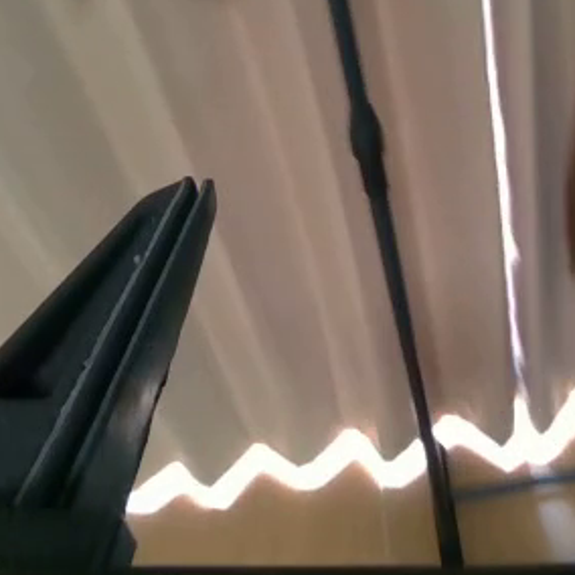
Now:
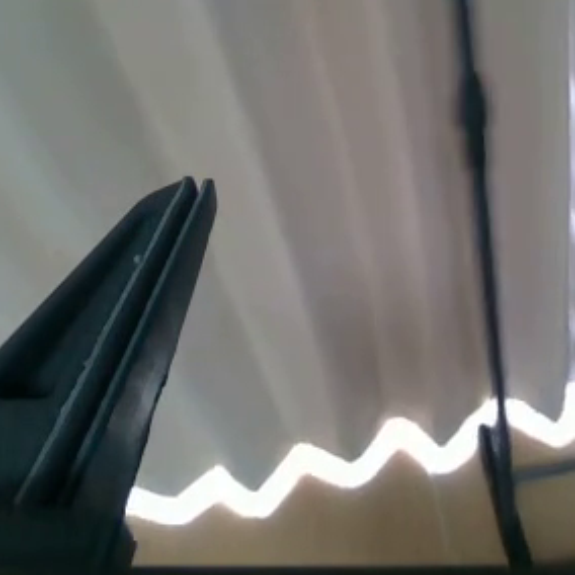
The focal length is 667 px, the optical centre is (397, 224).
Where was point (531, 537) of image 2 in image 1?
[468, 552]
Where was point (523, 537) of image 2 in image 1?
[460, 551]
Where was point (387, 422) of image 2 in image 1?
[342, 432]
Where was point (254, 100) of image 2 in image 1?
[195, 122]
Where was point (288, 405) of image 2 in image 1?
[246, 407]
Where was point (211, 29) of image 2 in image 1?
[152, 57]
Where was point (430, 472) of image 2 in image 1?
[381, 486]
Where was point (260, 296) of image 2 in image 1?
[212, 305]
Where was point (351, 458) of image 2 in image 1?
[306, 467]
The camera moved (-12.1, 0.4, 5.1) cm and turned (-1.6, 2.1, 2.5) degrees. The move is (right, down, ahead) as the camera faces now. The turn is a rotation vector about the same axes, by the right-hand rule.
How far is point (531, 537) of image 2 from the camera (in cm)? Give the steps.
Same point in image 1: (468, 552)
Lens distortion: small
With the camera's turn undone = (468, 552) rotated by (1.6, -2.1, -2.5) degrees = (456, 525)
Disparity in x = 456 - 531 = -75 px
Pixels from centre = 456 - 397 = 59 px
Depth = (focal length * move right - pixels from centre * move ahead) / disparity = (667 * (-12.1) - 59 * 5.1) / (-75) = (-8070.7 - 300.9) / (-75) = -8371.6 / (-75) = 111.6 cm
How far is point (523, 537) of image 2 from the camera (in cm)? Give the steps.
Same point in image 1: (460, 551)
Lens distortion: small
With the camera's turn undone = (460, 551) rotated by (1.6, -2.1, -2.5) degrees = (448, 525)
Disparity in x = 448 - 523 = -75 px
Pixels from centre = 448 - 397 = 51 px
Depth = (focal length * move right - pixels from centre * move ahead) / disparity = (667 * (-12.1) - 51 * 5.1) / (-75) = (-8070.7 - 260.1) / (-75) = -8330.8 / (-75) = 111.1 cm
